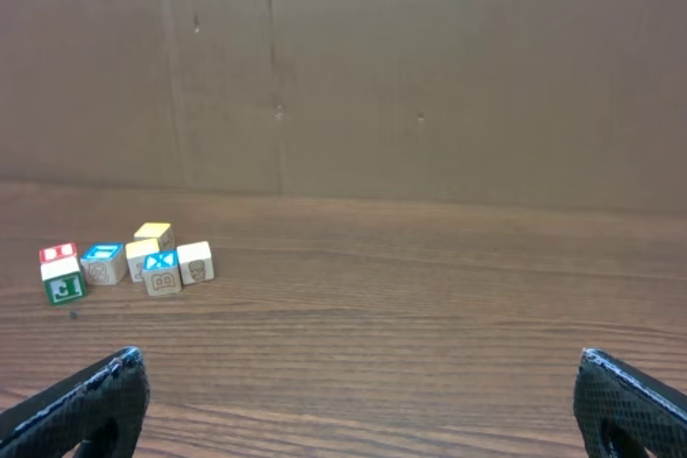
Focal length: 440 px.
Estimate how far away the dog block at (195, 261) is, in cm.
44.0
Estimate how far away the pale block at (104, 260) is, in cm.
44.0
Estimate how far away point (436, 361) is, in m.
0.352
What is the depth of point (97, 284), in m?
0.438
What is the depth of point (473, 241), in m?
0.529
